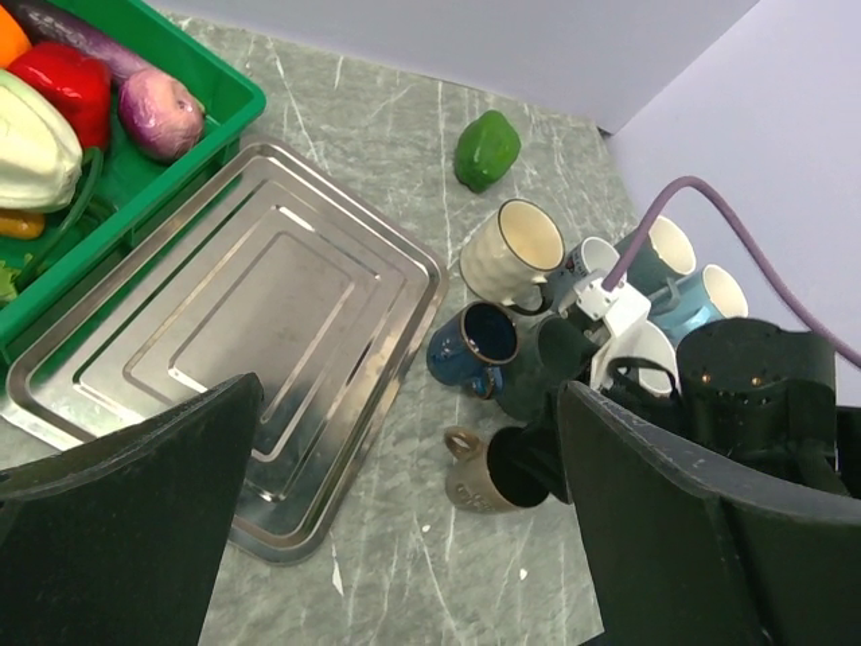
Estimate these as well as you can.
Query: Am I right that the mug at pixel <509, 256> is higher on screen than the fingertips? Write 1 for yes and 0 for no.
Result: 1
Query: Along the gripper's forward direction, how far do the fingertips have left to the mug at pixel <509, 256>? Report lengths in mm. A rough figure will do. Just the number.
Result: 317
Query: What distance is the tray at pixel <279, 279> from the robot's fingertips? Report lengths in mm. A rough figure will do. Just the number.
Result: 369
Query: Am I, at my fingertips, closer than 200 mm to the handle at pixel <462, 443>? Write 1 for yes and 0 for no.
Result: 0
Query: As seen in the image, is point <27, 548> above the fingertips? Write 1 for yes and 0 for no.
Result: 0
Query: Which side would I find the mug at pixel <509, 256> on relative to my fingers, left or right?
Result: right
